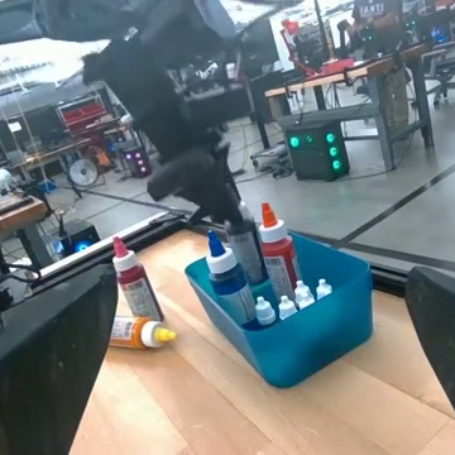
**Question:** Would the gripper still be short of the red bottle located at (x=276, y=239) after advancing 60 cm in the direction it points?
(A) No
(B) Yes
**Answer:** A

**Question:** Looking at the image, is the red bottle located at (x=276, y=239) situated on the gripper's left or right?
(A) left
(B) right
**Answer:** B

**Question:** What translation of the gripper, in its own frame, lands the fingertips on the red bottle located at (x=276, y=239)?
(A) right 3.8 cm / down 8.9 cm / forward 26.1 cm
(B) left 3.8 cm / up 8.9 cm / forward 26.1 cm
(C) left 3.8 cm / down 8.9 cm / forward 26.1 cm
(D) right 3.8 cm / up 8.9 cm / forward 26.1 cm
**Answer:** A

